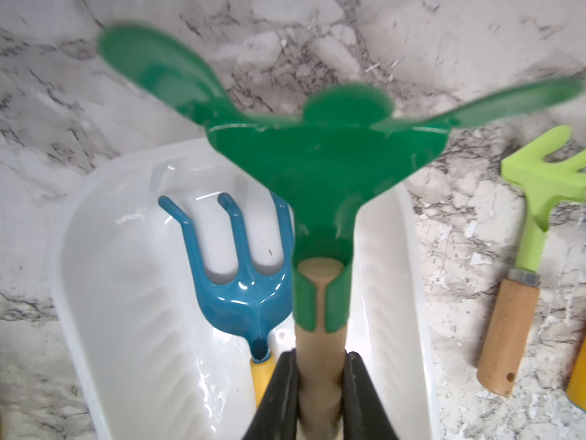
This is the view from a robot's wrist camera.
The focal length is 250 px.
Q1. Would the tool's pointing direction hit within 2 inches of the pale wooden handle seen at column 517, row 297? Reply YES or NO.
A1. NO

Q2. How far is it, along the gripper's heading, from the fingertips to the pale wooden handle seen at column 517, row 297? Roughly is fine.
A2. 3 inches or so.

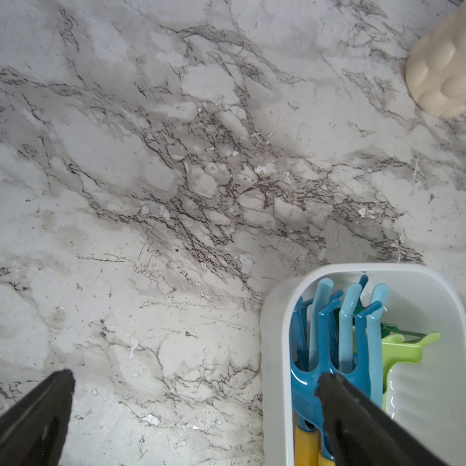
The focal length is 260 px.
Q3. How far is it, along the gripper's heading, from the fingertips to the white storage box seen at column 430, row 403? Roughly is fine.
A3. 3 inches or so.

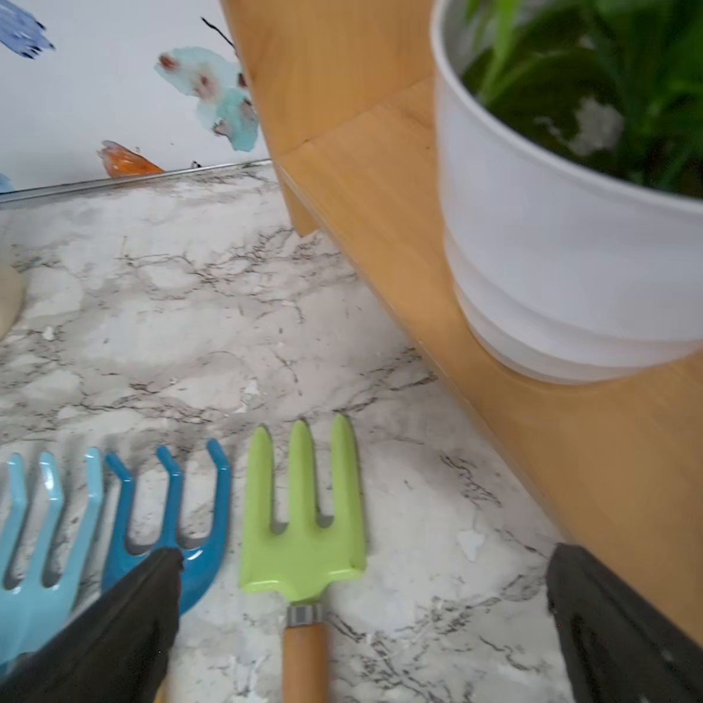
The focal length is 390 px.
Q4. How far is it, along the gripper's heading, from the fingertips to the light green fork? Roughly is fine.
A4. 3 inches or so.

